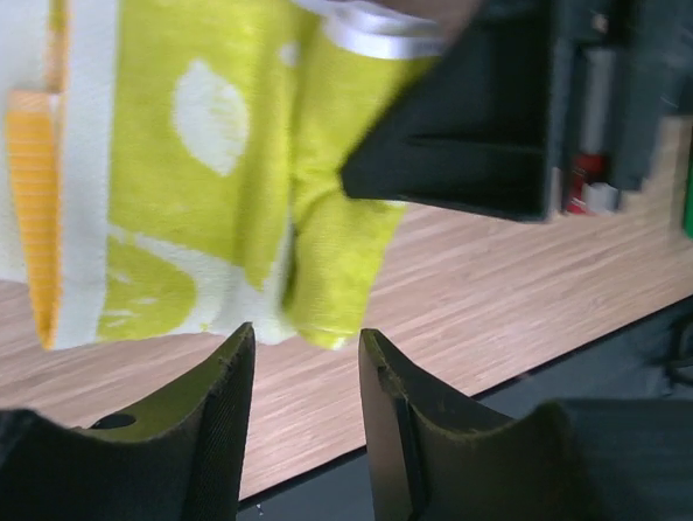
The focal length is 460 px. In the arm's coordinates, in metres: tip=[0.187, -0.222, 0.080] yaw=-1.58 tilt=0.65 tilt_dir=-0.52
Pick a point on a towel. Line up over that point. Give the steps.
Towel: pixel (160, 145)
Going straight down, the gripper lands at: (267, 287)
Gap right in the picture ≈ -0.038 m
Gap up in the picture ≈ 0.060 m
Picture right, in the arm's axes = (cos(yaw), sin(yaw)) = (cos(-1.58), sin(-1.58)) = (-0.009, -1.000)
Picture up, in the arm's axes = (-sin(yaw), cos(yaw)) = (1.000, -0.009)
Move = gap right * picture right + gap up * picture up = -0.038 * (-0.009, -1.000) + 0.060 * (1.000, -0.009) = (0.060, 0.037) m
Goal = tip + move = (0.187, -0.222) + (0.060, 0.037) = (0.247, -0.185) m
Distance to move = sqrt(0.060^2 + 0.037^2) = 0.070 m
Lined up before moving (within 0.02 m)? 0.070 >= 0.02, so no
